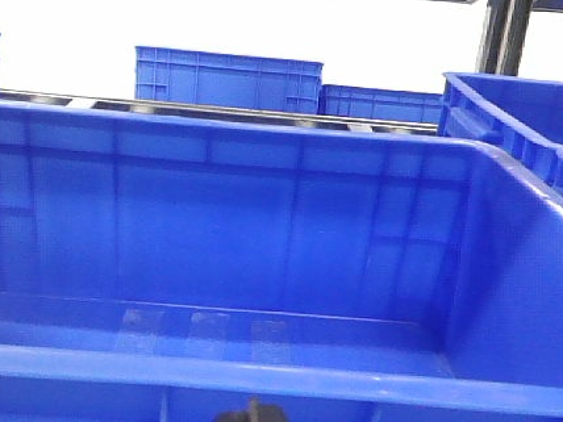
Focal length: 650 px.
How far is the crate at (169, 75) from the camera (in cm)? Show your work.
Actual span ≈ 43.0 cm
Edges: (137, 72), (318, 88)
Span in pixels = sqrt((318 - 137)^2 + (88 - 72)^2) = 182 px
Depth = focal length * actual span / span in pixels = 650 * 43.0 / 182 = 153.6 cm
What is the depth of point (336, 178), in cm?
49.3
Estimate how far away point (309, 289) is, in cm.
53.9
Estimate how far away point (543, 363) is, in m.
0.367
